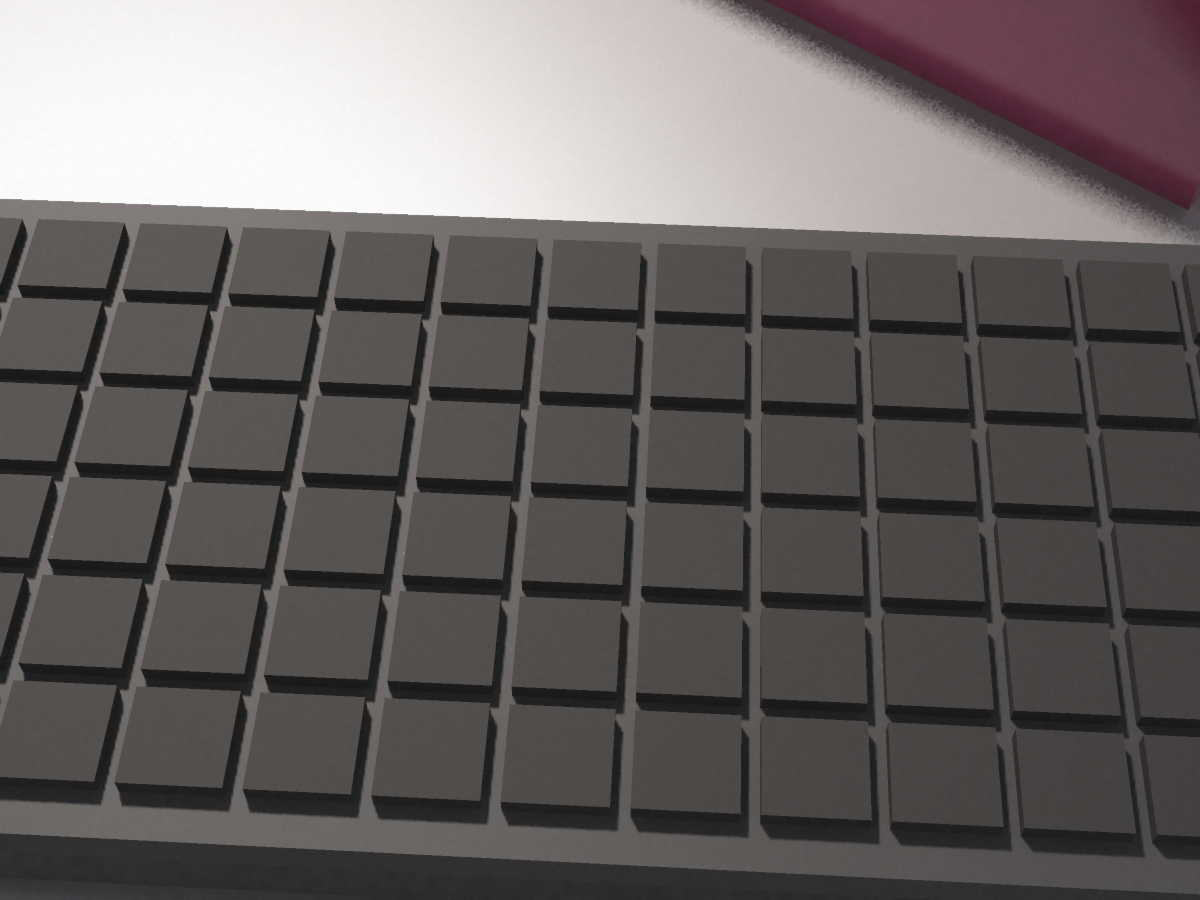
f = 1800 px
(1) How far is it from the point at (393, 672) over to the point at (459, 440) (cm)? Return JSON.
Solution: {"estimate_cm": 4.5}
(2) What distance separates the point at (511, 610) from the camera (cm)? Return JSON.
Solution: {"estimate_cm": 28.5}
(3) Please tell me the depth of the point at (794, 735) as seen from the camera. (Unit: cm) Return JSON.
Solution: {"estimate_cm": 26.9}
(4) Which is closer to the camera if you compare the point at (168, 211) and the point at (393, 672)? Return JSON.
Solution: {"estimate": "point at (393, 672)"}
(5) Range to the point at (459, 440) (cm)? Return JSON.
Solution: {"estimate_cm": 30.1}
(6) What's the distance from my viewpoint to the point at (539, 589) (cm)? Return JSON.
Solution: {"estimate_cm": 28.7}
